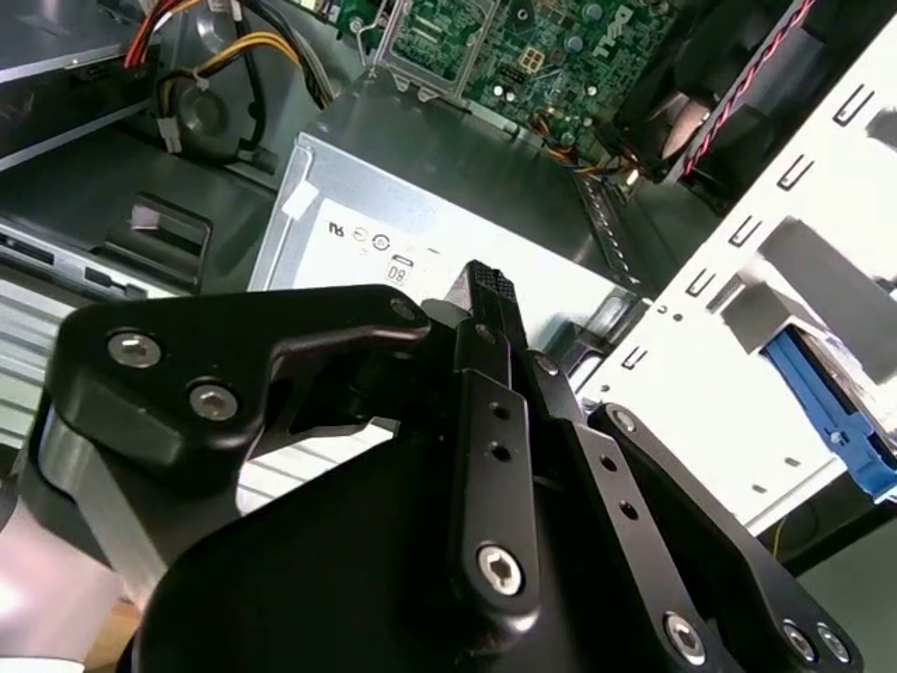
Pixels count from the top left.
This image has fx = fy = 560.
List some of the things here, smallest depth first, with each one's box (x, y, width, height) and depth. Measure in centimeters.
- blue plastic drive bracket: [764, 331, 133, 171]; 28.6 cm
- green circuit board: [392, 0, 285, 161]; 29.4 cm

